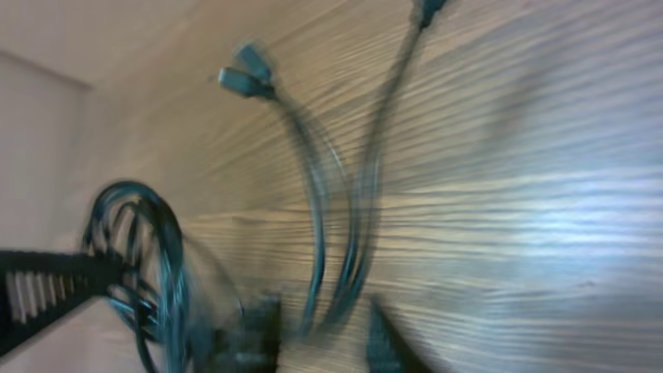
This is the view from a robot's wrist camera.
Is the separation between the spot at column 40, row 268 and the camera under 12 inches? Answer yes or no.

Yes.

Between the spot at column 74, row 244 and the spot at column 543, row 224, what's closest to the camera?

The spot at column 543, row 224.

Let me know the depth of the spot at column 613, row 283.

It's 7.2 inches away.

